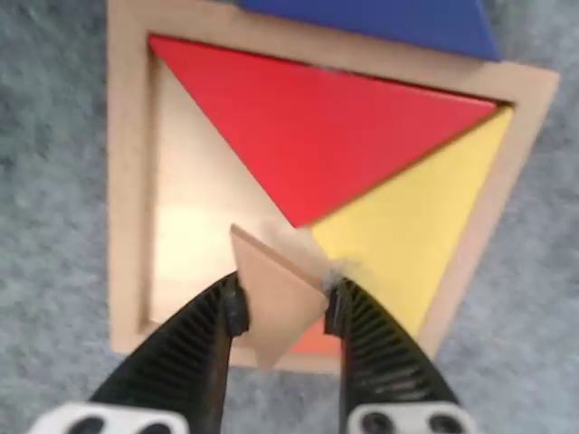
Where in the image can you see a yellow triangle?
(407, 227)

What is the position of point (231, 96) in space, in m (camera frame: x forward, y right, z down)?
(0.121, -0.016, -0.034)

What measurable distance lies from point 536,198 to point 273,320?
0.112m

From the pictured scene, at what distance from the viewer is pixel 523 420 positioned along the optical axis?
227 millimetres

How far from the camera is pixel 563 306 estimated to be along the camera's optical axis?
0.185 meters

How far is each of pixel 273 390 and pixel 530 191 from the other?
140mm

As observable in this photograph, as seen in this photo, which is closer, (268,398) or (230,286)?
(230,286)

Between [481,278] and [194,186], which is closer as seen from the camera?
[194,186]

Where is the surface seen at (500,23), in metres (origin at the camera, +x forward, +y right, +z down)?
(0.128, 0.067, -0.059)

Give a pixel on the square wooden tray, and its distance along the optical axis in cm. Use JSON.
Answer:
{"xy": [128, 181], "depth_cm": 13.6}

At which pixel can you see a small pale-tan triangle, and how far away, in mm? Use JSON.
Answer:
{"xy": [276, 293], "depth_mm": 120}

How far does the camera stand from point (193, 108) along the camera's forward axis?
0.130 meters

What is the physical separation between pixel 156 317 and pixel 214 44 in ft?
0.346

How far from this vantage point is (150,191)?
0.459ft

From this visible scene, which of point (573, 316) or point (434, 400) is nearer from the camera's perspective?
point (434, 400)

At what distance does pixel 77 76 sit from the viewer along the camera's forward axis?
0.120 meters

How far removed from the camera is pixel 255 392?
0.634ft

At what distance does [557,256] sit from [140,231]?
0.167 meters

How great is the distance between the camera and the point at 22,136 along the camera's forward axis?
0.408ft

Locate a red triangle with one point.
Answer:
(317, 127)

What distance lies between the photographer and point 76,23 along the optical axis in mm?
114
